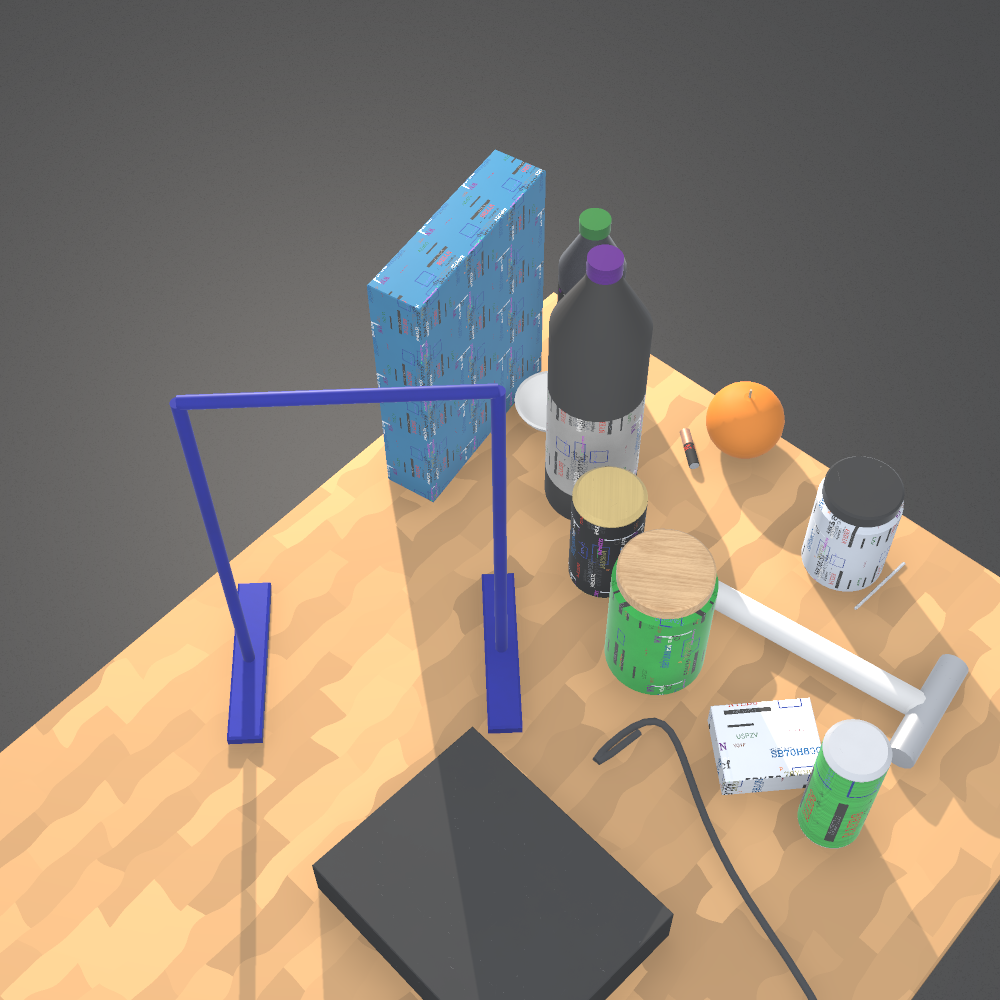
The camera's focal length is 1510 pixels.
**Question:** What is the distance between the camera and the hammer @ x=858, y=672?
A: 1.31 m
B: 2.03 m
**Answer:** A

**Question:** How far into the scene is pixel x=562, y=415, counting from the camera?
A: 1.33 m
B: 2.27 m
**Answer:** A

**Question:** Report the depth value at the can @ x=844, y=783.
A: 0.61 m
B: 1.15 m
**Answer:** B

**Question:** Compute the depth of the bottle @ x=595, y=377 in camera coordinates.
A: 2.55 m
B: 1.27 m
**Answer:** B

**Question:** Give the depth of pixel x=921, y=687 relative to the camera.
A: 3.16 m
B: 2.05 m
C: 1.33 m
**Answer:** C

